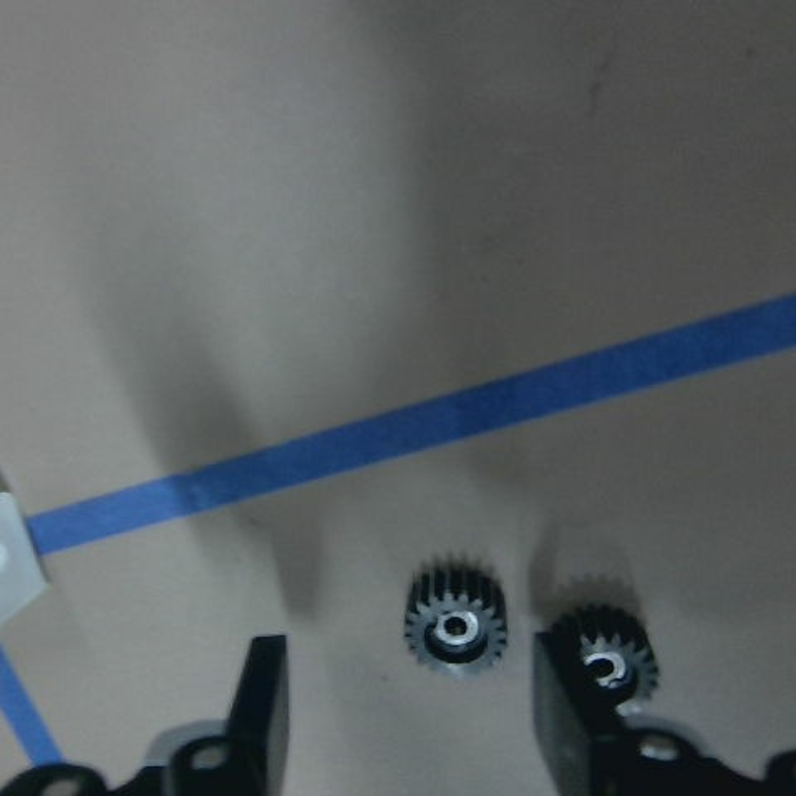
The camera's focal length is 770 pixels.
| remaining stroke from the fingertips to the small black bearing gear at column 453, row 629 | 0.2 in. |
